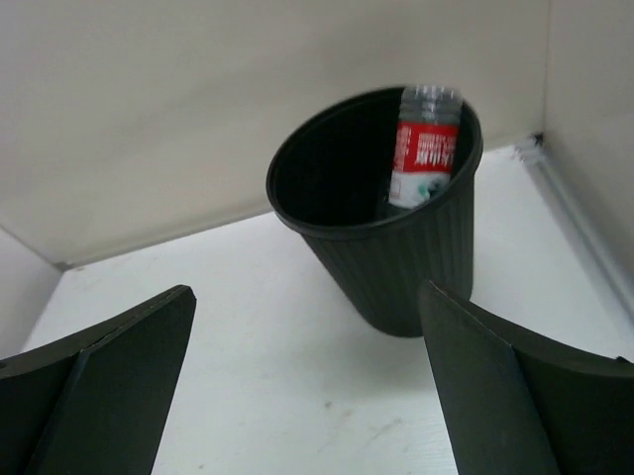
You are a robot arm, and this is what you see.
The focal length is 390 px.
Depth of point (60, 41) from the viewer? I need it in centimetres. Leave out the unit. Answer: 62.2
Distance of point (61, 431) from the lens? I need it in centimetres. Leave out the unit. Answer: 7.3
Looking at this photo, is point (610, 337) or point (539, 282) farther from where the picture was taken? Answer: point (539, 282)
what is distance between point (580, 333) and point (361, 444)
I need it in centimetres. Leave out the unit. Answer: 30.6
